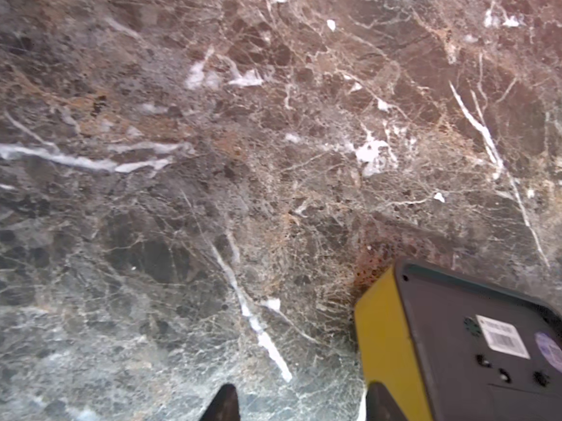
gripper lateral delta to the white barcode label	0.115 m right
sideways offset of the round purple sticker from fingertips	0.153 m right
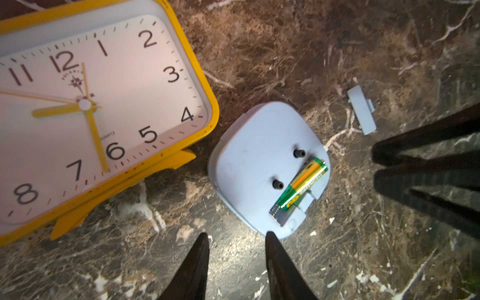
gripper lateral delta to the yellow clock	0.082 m left
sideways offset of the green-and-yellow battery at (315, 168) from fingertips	0.065 m right
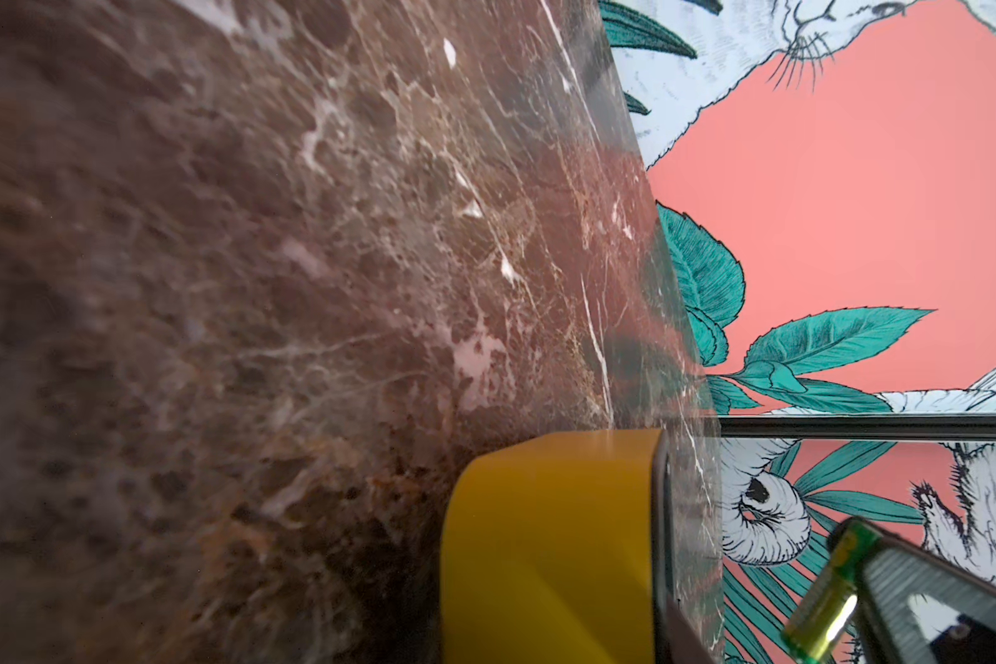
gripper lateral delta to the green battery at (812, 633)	0.089 m right
